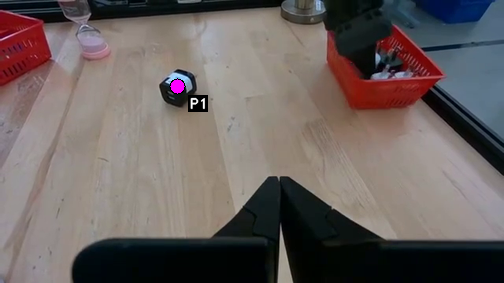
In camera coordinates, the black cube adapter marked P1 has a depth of 0.325m.
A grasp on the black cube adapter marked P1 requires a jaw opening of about 0.053m.
